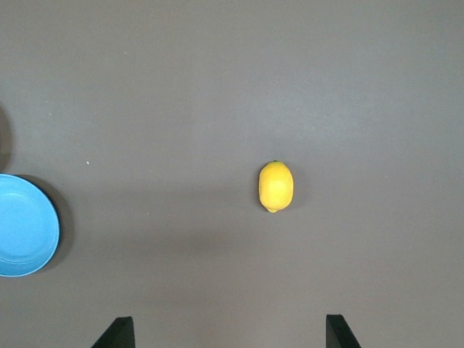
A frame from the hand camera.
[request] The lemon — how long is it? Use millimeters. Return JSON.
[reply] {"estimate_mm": 88}
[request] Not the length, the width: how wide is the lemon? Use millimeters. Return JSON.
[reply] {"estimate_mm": 58}
